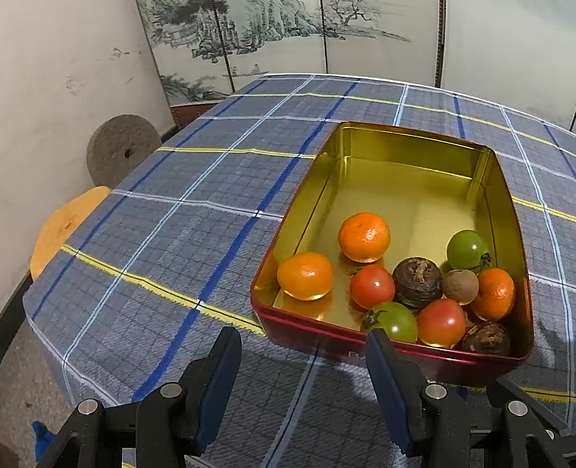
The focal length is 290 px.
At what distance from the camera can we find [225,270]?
24.5 cm

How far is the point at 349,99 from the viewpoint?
47.6 cm

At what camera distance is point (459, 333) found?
15.7cm

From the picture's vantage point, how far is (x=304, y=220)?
0.254 meters

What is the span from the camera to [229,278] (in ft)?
0.786

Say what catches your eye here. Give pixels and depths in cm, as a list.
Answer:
- plaid-covered worktop (186, 202): 32.4 cm
- tin (427, 361): 13.7 cm

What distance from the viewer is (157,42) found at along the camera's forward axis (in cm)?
124.3

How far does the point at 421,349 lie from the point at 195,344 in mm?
157

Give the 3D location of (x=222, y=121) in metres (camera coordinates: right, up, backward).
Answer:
(-0.113, 0.194, -0.471)

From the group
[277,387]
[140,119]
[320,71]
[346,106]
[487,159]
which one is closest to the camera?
[277,387]

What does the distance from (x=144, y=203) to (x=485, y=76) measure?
951mm

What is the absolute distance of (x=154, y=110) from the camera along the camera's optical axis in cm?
152.7

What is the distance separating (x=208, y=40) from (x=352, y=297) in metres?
1.446

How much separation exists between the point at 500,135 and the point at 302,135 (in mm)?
322

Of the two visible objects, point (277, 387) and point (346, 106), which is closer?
point (277, 387)

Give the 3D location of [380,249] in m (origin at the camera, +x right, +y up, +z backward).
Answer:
(0.070, -0.011, -0.212)

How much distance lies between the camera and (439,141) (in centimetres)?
27.5

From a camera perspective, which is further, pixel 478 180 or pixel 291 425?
pixel 478 180
